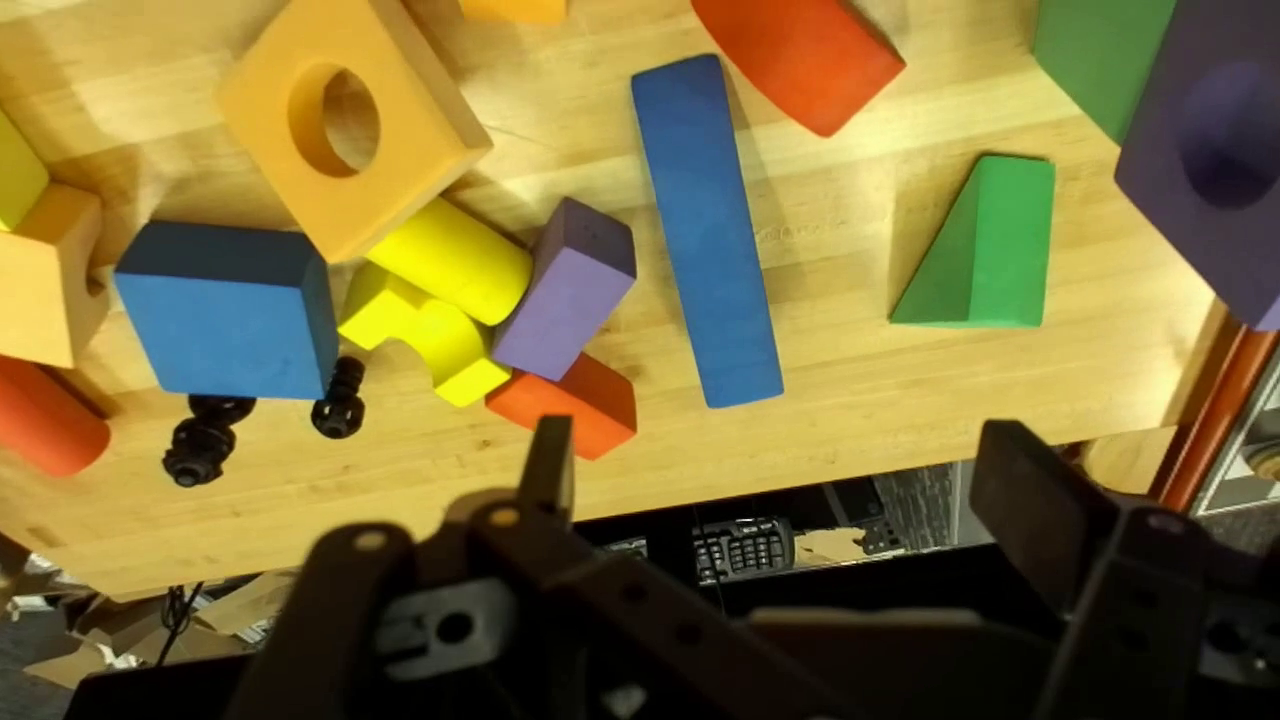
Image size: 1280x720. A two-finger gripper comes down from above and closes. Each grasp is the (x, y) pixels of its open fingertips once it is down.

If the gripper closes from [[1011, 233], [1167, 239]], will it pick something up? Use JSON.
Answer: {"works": false, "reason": "finger_hits_object"}

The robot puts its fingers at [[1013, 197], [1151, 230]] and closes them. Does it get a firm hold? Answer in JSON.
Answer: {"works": false, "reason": "slips"}

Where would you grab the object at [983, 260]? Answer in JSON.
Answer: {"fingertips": [[917, 252], [1061, 264]]}

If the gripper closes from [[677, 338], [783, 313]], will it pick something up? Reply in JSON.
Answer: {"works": true}

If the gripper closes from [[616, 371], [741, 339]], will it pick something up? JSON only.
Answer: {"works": false, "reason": "finger_hits_object"}

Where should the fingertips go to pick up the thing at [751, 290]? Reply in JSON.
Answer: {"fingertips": [[643, 240], [773, 209]]}

